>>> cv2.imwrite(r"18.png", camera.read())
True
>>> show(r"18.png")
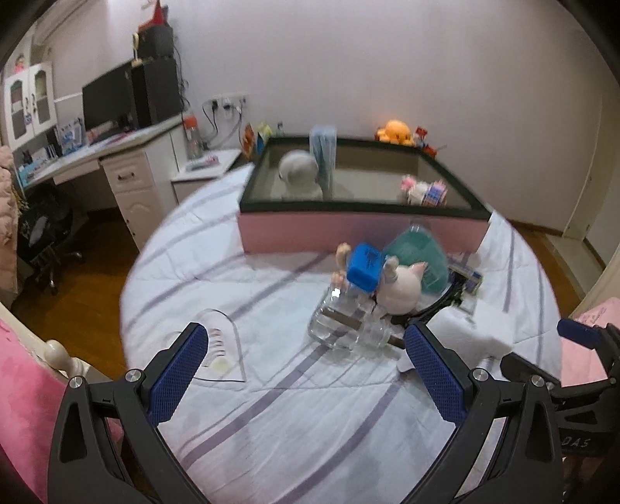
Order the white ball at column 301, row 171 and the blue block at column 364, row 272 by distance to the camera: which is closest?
It's the blue block.
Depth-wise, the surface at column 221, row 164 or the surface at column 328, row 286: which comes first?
The surface at column 328, row 286, I think.
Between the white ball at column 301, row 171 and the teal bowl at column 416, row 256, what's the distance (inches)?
Estimated: 6.1 in.
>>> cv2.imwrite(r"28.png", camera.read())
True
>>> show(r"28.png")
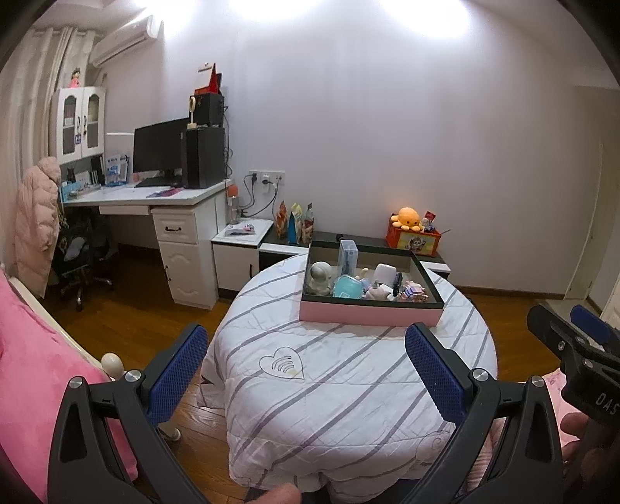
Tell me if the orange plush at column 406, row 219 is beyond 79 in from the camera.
No
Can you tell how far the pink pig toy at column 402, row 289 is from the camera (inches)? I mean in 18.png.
Approximately 6.6 in.
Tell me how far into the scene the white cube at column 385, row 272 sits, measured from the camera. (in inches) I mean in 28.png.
The white cube at column 385, row 272 sits about 19.8 in away.
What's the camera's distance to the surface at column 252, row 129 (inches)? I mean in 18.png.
About 43.4 in from the camera.
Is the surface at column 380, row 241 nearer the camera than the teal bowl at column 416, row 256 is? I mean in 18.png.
No
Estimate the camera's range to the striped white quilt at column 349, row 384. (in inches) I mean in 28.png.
Estimated at 11.9 in.
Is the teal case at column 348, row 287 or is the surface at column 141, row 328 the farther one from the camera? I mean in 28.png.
I think the surface at column 141, row 328.
